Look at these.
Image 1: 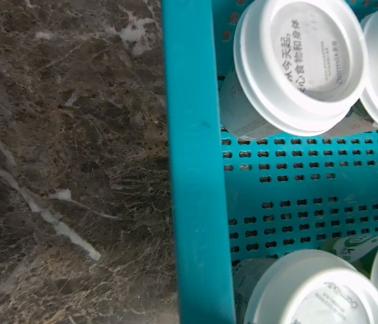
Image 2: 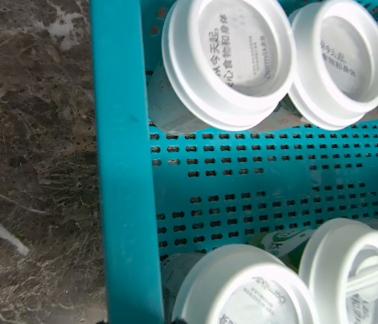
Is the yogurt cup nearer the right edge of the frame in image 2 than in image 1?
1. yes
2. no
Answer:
2. no
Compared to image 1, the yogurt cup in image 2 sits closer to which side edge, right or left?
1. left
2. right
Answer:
1. left
